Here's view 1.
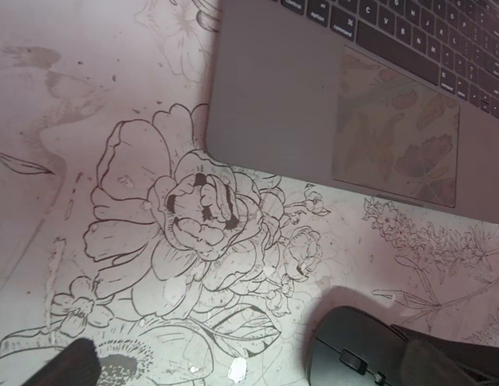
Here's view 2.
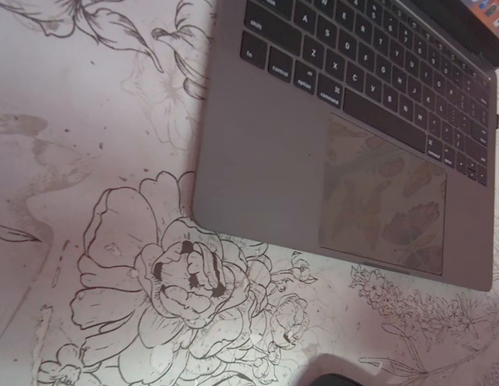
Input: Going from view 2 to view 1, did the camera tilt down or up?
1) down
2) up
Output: 1) down
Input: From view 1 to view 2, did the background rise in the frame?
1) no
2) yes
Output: 1) no
